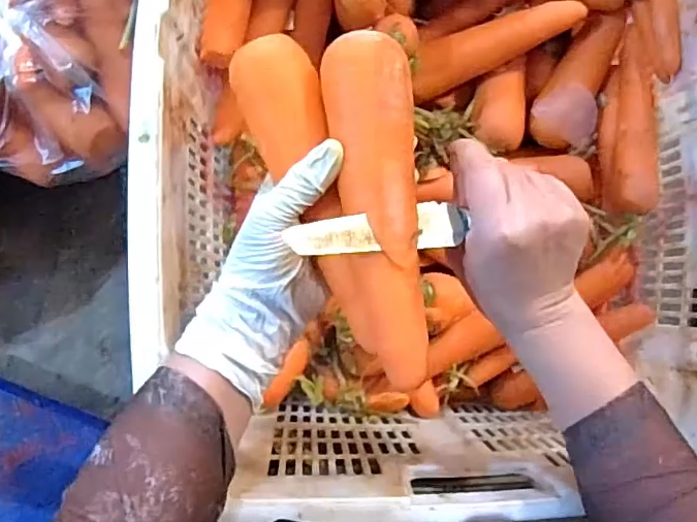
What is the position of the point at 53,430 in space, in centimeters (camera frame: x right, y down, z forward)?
(-33.2, 18.5, 64.2)

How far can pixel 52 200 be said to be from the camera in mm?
725

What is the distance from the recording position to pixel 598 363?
372 millimetres

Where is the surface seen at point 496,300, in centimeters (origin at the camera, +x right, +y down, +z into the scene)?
(8.8, 2.2, 37.0)

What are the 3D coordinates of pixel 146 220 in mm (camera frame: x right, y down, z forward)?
(-129, -28, 392)

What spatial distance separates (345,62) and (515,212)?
12.7cm

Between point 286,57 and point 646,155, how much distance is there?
37.1 cm

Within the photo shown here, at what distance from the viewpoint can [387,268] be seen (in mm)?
341

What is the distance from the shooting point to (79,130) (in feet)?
1.873

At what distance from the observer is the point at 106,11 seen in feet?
1.800

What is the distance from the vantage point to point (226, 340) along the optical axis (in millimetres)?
361

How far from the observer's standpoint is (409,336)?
1.128 feet

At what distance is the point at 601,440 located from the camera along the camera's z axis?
0.365 meters

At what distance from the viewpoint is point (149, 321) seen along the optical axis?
389mm
